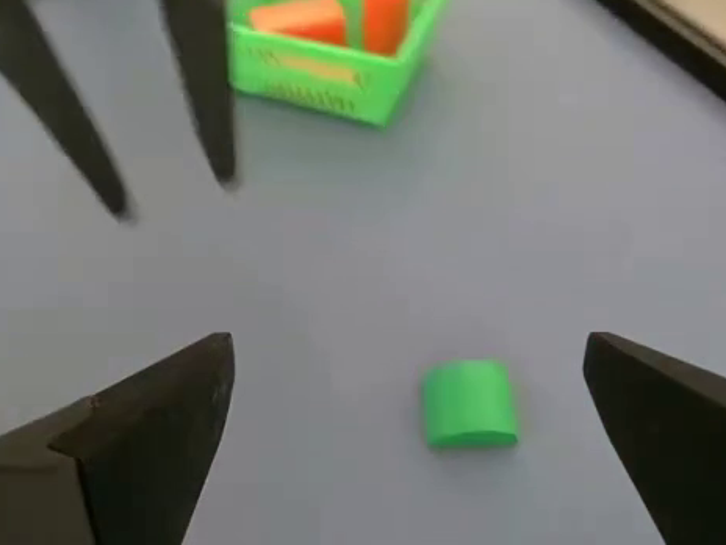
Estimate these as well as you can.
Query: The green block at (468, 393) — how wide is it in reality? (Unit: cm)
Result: 3.7cm, roughly.
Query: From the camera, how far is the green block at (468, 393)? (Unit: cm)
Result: The green block at (468, 393) sits about 20.4cm away.
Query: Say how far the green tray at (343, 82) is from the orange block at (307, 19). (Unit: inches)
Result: Straight line: 2.8in.
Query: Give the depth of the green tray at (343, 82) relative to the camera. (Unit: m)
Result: 0.290m.
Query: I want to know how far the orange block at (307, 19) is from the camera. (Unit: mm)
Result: Roughly 328mm from the viewpoint.
